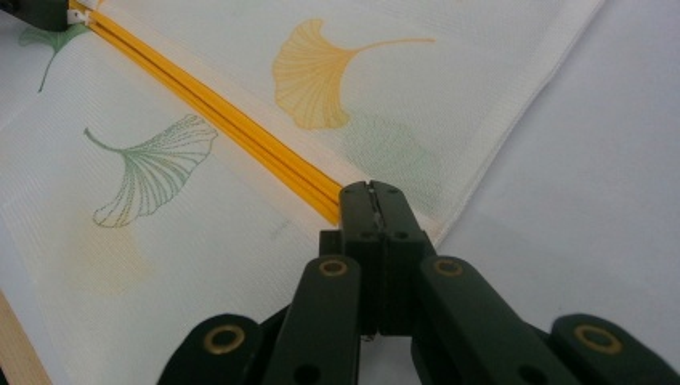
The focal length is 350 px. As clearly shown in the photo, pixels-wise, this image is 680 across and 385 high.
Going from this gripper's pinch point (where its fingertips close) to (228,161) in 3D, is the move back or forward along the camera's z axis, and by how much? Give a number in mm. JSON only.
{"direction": "forward", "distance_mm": 27}

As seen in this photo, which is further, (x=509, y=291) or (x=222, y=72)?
(x=222, y=72)

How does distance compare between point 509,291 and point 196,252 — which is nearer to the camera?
point 509,291

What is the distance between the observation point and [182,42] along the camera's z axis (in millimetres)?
167

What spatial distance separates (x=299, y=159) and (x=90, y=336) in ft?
0.331

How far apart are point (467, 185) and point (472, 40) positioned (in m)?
0.057

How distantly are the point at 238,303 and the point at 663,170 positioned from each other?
0.130m

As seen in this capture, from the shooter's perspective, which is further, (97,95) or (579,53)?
(97,95)

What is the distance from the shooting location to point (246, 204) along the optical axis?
0.131m

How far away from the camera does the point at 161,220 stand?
13.8 centimetres

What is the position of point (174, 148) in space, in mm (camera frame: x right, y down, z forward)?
(-70, -19, 148)

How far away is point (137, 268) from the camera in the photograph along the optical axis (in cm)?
13.3

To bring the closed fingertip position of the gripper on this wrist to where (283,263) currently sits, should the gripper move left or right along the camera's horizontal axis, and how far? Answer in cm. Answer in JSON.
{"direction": "left", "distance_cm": 2.6}

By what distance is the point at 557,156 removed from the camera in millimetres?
109

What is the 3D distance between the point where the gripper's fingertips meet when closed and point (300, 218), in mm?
21

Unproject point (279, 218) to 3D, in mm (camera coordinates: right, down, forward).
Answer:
(-22, 10, 126)

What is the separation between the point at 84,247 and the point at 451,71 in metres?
0.161

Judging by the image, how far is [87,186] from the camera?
152 mm

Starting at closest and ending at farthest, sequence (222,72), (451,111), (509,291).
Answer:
(509,291) < (451,111) < (222,72)

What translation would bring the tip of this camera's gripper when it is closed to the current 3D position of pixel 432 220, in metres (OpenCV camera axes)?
(0.020, 0.002, -0.006)

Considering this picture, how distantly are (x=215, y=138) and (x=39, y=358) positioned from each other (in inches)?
4.17

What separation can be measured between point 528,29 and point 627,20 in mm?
31

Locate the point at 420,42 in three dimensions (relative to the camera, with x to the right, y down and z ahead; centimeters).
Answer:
(3.1, -5.7, 13.3)

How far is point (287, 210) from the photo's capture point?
0.415ft

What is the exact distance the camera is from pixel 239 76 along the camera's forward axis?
15.1cm

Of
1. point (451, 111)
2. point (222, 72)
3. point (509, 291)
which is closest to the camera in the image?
point (509, 291)

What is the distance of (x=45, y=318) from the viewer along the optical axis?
136 mm
